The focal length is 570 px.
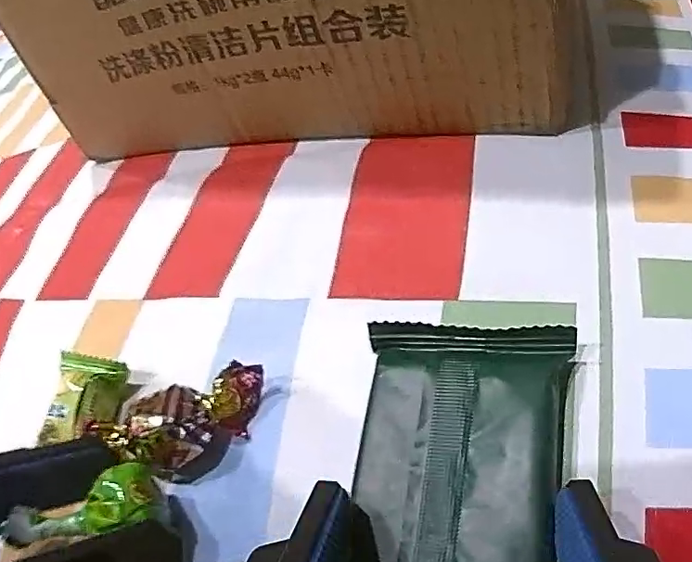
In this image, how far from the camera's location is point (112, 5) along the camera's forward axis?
0.188m

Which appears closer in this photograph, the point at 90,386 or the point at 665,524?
the point at 665,524

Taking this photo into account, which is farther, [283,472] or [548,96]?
[548,96]

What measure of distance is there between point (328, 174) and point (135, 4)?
0.101 meters

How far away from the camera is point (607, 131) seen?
0.186 meters

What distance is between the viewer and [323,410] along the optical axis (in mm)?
152

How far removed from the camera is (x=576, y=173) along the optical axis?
6.99 inches

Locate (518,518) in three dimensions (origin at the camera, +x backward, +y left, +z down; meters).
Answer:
(-0.111, -0.036, 0.051)

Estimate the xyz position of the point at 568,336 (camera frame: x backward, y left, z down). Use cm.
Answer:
(-13.2, -5.4, 1.3)

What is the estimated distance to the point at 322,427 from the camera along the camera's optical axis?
149 mm

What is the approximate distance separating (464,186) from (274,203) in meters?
0.070

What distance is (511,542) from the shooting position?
4.29 inches

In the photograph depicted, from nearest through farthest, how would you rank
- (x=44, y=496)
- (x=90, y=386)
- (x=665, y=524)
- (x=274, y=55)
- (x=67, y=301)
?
(x=665, y=524), (x=44, y=496), (x=90, y=386), (x=274, y=55), (x=67, y=301)

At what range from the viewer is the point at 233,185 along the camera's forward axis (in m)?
0.226

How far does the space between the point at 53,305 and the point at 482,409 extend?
183 millimetres

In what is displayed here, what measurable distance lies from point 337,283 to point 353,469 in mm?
64

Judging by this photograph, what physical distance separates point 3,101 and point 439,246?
1.503 ft

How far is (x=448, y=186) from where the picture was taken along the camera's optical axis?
0.622 ft

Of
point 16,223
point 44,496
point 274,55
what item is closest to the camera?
point 44,496

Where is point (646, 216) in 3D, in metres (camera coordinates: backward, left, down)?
(-0.159, -0.091, -0.022)

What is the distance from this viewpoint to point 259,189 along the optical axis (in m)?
0.219

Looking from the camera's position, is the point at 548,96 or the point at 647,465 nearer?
the point at 647,465

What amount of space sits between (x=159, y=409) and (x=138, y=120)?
0.148 metres
